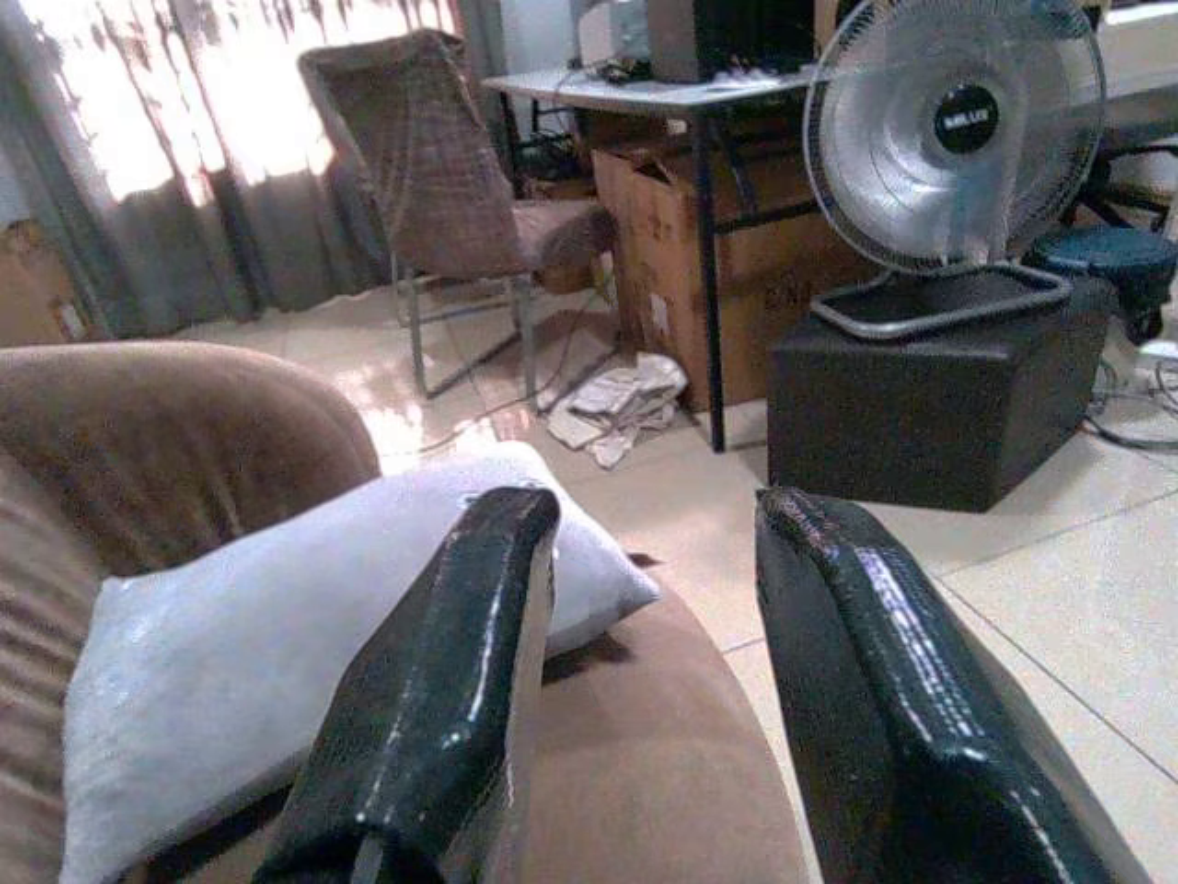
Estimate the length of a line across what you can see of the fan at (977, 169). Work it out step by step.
True size ≈ 40.2 cm
Opposite edges: (808, 169), (1088, 169)
Size in the image = 1088 − 808 = 280 px
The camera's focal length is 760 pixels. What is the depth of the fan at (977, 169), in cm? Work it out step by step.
Distance from the camera = focal length × true size ÷ size in the image = 760 × 40.2 ÷ 280 = 109.1 cm
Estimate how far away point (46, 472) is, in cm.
63.1
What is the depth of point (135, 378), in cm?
69.1
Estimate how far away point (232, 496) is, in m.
0.718
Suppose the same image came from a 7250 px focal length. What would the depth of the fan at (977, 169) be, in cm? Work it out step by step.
Distance from the camera = focal length × true size ÷ size in the image = 7250 × 40.2 ÷ 280 = 1040.9 cm
